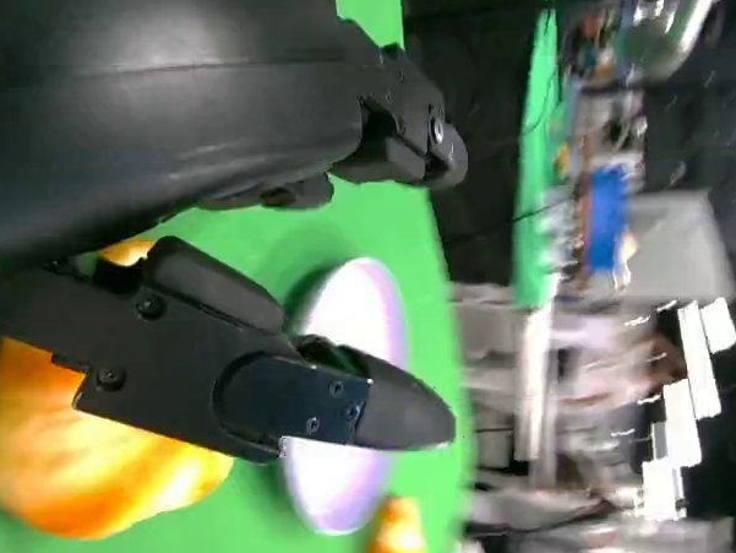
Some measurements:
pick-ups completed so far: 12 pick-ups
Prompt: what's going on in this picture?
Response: a black robot gripper is held over a bright green surface with a pale oval dish and some orange-yellow things on it, and there's a blurry, cluttered room in the background.

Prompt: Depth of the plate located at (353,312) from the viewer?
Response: The plate located at (353,312) sits about 37.9 cm away.

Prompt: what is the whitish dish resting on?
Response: it's resting on the green surface.

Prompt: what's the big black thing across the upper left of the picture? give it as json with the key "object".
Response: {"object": "part of the robot gripper"}

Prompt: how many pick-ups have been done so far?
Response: 12 pick-ups

